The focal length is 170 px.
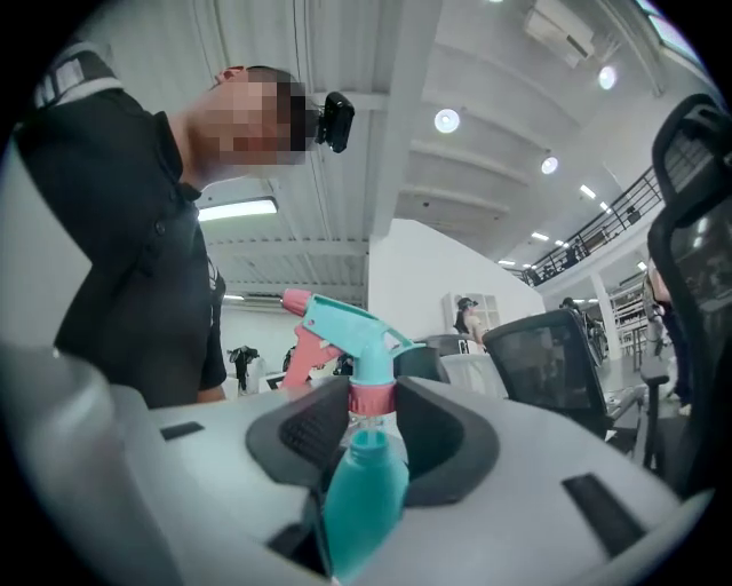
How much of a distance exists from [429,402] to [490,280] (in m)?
3.644

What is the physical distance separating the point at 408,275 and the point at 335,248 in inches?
49.08

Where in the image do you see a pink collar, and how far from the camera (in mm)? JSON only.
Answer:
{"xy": [371, 398], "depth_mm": 97}

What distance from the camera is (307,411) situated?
0.064m

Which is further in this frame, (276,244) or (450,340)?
(276,244)

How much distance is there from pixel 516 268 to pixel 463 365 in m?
6.038

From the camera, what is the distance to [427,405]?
0.074m

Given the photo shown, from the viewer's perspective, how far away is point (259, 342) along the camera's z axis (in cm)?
427.8

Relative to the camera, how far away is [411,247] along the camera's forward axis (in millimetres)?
3036

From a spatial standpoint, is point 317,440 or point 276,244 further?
point 276,244

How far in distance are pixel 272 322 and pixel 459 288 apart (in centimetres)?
480.3

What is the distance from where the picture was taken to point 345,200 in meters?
1.890

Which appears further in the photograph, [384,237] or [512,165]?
[512,165]

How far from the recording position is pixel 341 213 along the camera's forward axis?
207.3 cm

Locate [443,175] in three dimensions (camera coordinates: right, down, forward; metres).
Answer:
(1.776, -2.966, 3.752)

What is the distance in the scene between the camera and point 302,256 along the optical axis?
301.9cm

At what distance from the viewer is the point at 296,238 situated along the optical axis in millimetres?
2427

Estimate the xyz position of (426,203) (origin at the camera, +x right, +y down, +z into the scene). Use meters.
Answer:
(1.535, -2.595, 4.616)
